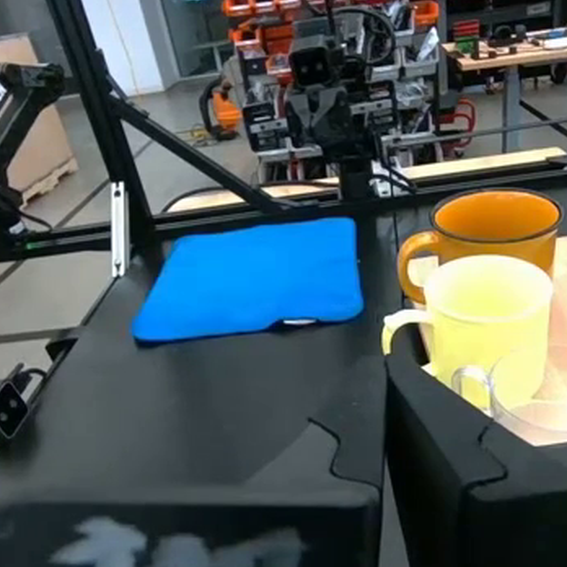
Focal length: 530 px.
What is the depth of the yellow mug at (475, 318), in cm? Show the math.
Actual size ≈ 9.2 cm
Edges: (425, 288), (544, 359)
Size in the image = √((544 - 425)² + (359 - 288)²) = 139 px
Depth = focal length × actual size / size in the image = 530 × 9.2 / 139 = 35.1 cm
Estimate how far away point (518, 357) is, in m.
0.338
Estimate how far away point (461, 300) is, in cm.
38.6
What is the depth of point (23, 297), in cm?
269.7
